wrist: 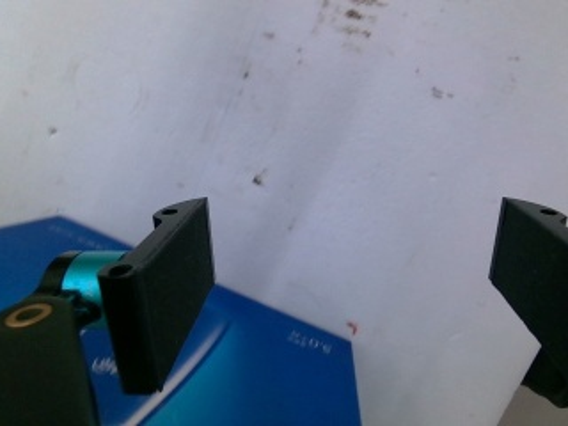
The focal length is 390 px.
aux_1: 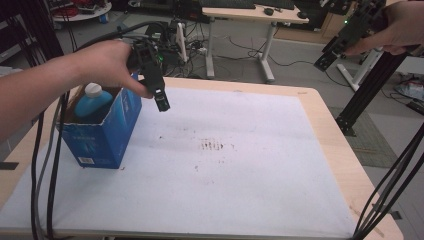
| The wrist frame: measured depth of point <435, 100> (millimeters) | 270 |
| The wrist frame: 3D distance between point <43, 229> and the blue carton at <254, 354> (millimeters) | 171 |
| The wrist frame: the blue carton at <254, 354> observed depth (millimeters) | 238 |
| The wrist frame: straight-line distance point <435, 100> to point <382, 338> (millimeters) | 187 |
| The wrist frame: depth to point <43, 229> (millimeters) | 281 |
